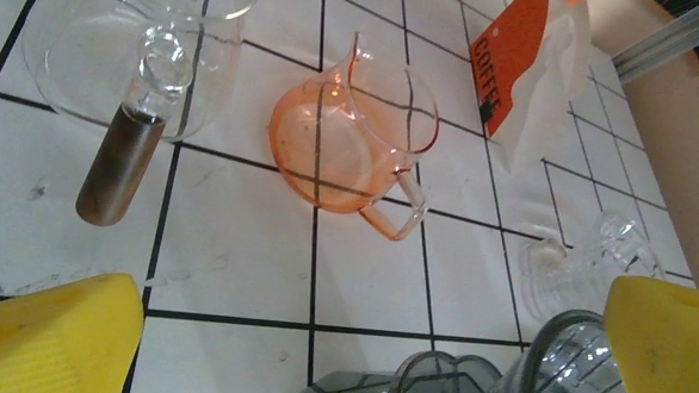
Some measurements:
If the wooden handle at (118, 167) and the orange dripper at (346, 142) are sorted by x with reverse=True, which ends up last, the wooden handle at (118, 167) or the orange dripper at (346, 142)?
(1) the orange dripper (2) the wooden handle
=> 2
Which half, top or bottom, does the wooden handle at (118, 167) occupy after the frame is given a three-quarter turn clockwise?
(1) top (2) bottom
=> 2
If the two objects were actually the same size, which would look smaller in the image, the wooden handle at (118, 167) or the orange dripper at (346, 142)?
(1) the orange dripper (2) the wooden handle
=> 1
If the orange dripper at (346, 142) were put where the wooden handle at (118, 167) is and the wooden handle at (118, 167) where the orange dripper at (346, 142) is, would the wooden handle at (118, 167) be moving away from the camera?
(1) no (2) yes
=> 2
